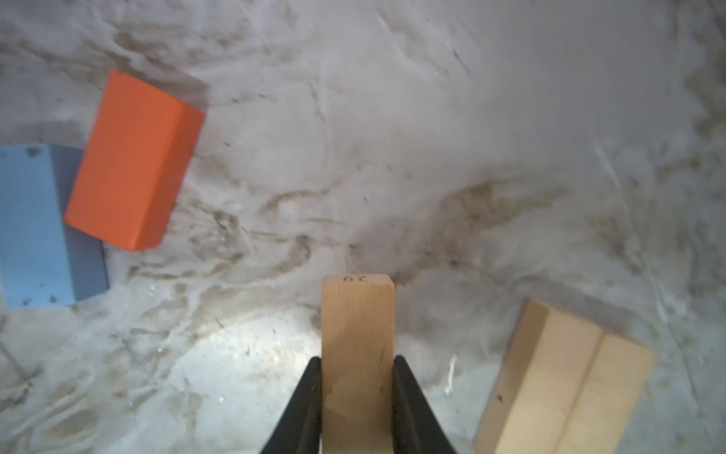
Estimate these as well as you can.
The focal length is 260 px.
- Interpolating halfway from the orange block at (x=147, y=126) toward the tan plank at (x=359, y=297), is the new point to the right or left of where you started?
= right
- If tape were laid horizontally from the left edge of the picture, which would it reach only using more tape, the orange block at (x=147, y=126) or the tan plank at (x=359, y=297)?
= the tan plank
